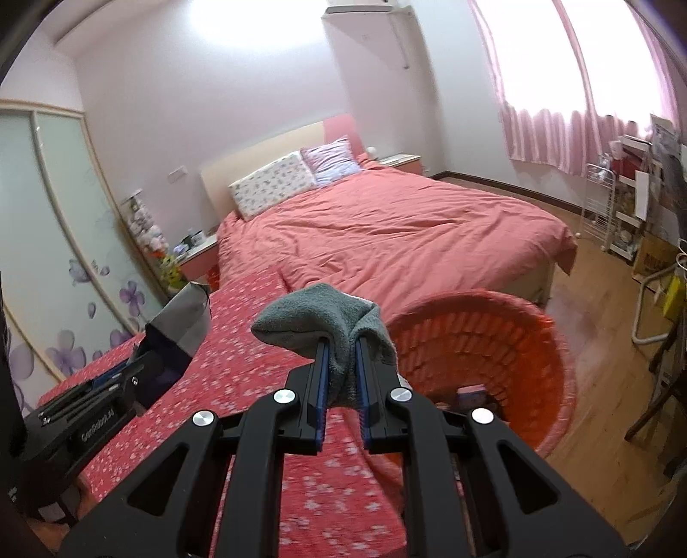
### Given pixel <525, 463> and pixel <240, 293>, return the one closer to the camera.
pixel <525, 463>

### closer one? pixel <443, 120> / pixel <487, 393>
pixel <487, 393>

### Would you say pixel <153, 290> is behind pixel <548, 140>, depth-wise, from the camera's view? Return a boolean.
True

